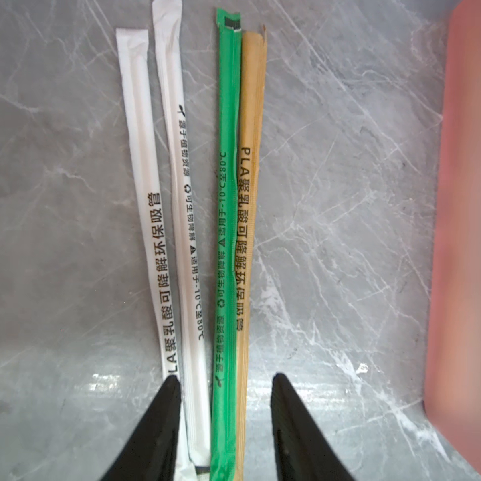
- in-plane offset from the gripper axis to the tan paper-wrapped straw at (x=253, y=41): 1.3cm right and 11.0cm up
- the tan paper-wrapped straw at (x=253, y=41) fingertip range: 15.6cm
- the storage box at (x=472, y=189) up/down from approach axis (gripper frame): 4.4cm up
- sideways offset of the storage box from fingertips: 13.1cm right
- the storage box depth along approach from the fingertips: 7.7cm
